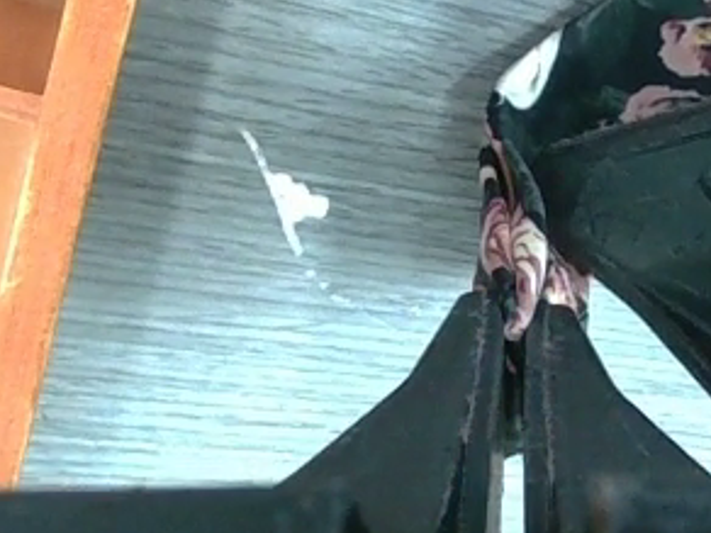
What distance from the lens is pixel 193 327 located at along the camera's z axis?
18.4 cm

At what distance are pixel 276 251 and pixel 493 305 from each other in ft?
0.173

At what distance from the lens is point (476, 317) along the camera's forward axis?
0.436ft

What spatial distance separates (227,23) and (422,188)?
0.043 metres

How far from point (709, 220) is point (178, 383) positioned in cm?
9.5

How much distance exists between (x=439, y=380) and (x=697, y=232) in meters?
0.054

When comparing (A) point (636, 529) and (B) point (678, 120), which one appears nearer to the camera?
(A) point (636, 529)

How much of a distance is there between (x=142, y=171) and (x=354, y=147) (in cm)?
3.3

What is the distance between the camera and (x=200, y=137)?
170mm

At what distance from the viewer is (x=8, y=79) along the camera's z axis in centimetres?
11.6

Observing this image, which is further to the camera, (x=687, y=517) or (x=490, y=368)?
(x=490, y=368)

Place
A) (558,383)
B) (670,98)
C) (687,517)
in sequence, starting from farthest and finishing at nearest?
1. (670,98)
2. (558,383)
3. (687,517)

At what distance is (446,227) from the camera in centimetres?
18.5

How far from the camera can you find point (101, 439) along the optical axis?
18.9 centimetres

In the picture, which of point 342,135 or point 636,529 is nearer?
point 636,529

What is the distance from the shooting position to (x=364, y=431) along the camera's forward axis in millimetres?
96

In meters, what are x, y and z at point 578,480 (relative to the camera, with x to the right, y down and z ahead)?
(0.017, 0.017, 0.081)

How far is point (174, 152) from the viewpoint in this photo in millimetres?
170

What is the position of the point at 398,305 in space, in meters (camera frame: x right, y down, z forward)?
(0.008, 0.007, 0.189)

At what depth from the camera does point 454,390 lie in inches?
4.15

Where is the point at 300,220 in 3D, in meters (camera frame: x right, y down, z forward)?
(-0.008, -0.008, 0.179)

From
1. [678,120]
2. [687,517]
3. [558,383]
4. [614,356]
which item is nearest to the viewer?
[687,517]
